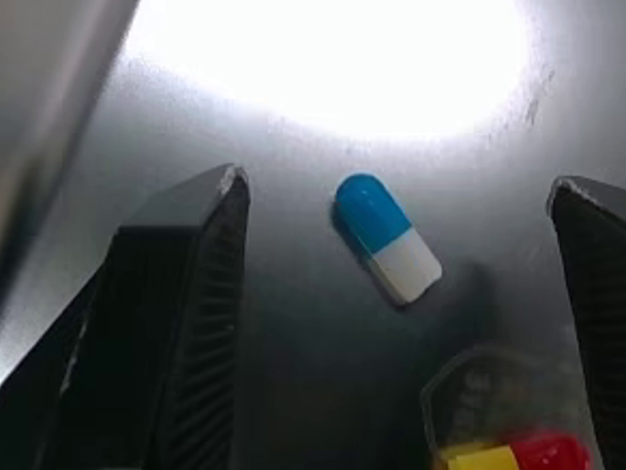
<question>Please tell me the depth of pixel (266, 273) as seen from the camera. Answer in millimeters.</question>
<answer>Its depth is about 121 mm.</answer>
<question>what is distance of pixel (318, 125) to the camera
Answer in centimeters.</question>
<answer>Roughly 12.4 cm.</answer>
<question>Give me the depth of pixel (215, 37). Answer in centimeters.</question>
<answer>Around 12.5 cm.</answer>
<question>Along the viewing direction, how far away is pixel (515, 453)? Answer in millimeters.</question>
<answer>That's 116 mm.</answer>
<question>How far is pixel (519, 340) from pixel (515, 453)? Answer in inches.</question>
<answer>Somewhere around 0.6 in.</answer>
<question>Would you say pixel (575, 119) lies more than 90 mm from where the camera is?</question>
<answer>Yes.</answer>
